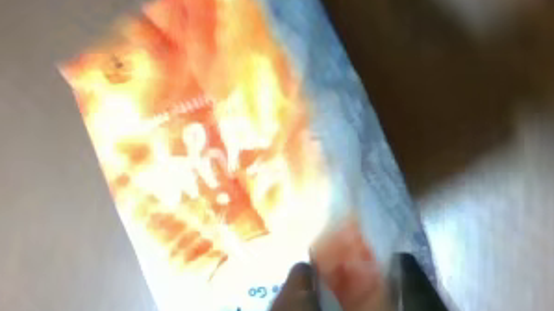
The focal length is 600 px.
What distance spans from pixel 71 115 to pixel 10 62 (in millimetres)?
23

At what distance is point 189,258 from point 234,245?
1.1cm

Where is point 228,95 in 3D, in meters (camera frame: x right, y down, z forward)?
(-0.008, -0.011, 0.105)

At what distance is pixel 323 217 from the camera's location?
96mm

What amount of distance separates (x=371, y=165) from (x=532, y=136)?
0.127 feet

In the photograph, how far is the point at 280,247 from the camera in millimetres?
105

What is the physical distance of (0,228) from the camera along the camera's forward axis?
19.2 cm

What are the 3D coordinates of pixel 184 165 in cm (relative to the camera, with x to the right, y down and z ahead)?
(-1.7, 0.2, 11.3)

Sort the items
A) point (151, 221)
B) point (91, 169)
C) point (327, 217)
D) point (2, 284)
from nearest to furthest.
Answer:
point (327, 217), point (151, 221), point (91, 169), point (2, 284)

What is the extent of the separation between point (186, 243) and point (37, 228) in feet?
0.277

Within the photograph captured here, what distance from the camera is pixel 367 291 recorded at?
9.2 cm

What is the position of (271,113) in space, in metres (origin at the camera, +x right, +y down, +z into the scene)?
(-0.001, -0.007, 0.101)

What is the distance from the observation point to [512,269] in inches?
4.99

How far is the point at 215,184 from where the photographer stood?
111mm

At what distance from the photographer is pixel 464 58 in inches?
4.52

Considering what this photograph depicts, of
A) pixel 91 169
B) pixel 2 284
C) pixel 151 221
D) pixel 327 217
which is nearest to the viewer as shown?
pixel 327 217

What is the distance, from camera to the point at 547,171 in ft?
0.380

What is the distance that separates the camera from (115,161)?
12.2 cm

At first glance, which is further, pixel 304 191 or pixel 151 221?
pixel 151 221

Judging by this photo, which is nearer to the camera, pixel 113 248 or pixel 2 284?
pixel 113 248

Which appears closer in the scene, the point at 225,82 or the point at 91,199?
the point at 225,82
